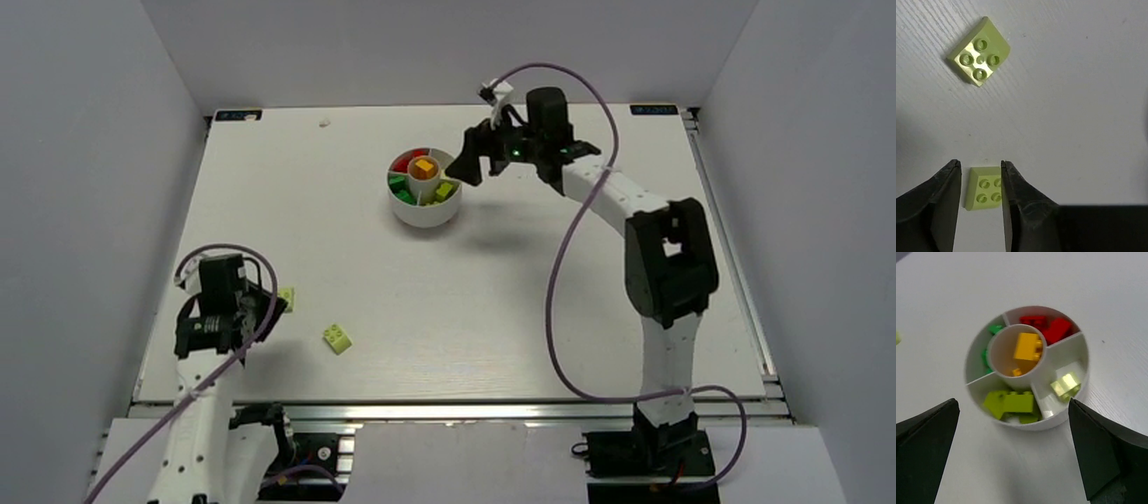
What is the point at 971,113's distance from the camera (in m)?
0.23

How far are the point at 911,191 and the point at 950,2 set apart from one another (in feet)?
0.52

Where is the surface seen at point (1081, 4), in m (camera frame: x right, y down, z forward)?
(0.056, -0.116, 0.258)

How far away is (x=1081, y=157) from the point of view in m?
0.33

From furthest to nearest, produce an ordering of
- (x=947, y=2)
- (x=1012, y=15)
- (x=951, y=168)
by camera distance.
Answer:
(x=1012, y=15) > (x=947, y=2) > (x=951, y=168)

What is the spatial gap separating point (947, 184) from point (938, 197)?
0.050 ft

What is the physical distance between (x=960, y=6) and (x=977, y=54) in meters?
0.04

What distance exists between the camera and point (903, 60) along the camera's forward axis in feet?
0.61

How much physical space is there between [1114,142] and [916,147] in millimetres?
254

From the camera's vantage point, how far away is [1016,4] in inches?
8.77

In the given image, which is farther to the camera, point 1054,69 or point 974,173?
point 1054,69

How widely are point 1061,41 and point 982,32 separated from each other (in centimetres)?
9.4

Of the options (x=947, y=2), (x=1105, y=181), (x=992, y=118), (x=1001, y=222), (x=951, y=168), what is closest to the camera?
(x=951, y=168)

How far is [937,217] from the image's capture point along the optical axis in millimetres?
77

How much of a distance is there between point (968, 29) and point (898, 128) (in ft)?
0.33

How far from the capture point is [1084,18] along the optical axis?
265 mm

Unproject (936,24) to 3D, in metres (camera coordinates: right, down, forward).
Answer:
(-0.066, -0.078, 0.193)

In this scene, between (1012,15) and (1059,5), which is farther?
(1059,5)

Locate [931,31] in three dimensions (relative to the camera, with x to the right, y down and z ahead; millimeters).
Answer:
(-70, -73, 192)

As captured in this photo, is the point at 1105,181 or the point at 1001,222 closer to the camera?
the point at 1001,222

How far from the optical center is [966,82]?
21.9cm

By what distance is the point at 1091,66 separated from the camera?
0.949 ft

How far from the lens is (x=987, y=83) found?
0.754ft
